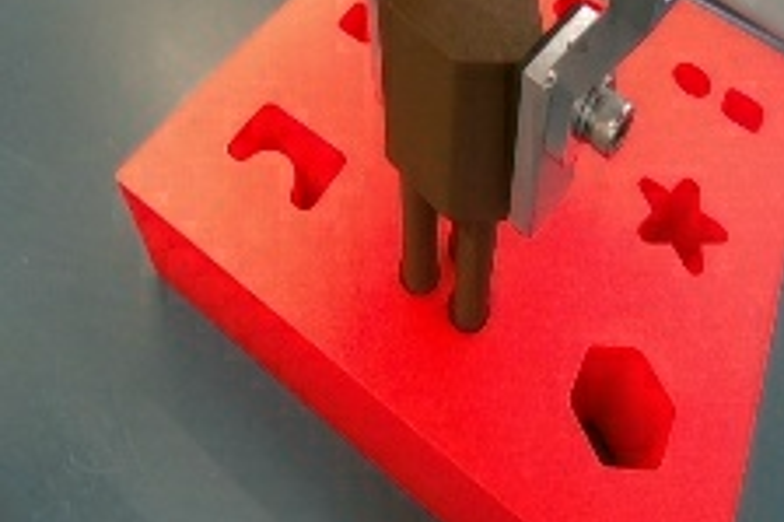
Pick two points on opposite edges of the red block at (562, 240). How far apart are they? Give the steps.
Real span ≈ 23.9 cm
Opposite edges: (374, 457), (744, 32)
Apparent span = √((744 − 374)² + (457 − 32)²) = 563 px
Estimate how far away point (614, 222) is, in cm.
21.3
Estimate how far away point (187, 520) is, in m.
0.197
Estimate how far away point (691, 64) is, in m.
0.262
